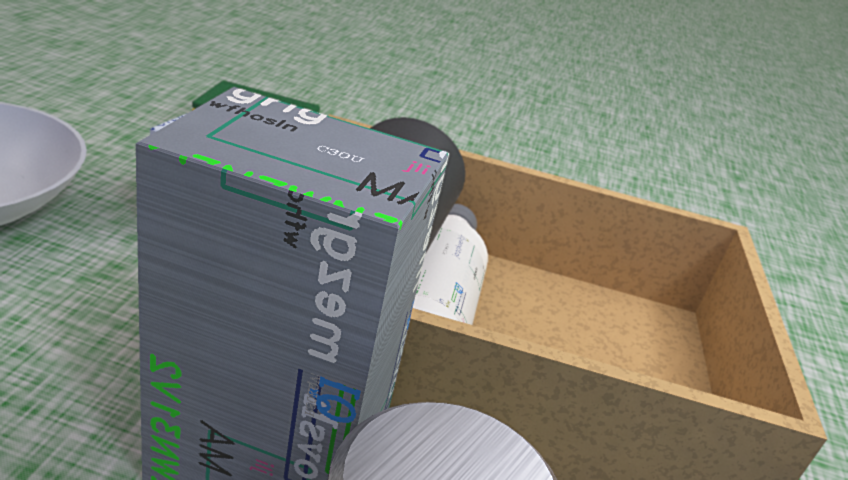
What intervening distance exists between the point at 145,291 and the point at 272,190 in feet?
0.24

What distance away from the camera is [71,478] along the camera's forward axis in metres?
0.32

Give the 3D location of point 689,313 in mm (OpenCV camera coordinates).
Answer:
(192, 53, 519)

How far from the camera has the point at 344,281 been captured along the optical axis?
0.24 m

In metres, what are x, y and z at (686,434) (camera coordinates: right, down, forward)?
(0.122, 0.091, 0.335)

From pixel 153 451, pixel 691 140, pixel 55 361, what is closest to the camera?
pixel 153 451

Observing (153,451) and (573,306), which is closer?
(153,451)

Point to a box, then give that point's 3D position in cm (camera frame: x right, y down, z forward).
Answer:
[272, 284], at (-5.2, 1.5, 24.5)

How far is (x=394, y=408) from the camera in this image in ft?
0.78

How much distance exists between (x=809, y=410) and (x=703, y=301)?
180mm

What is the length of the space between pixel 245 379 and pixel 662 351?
0.30 metres

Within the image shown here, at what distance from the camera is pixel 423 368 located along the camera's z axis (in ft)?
1.14

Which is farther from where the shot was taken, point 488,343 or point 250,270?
point 488,343

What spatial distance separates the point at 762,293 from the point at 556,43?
74.0 centimetres

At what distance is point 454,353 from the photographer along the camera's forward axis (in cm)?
33.9

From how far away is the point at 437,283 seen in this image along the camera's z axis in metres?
0.39

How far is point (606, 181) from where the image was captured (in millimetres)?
693

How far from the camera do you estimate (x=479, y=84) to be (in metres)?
0.86
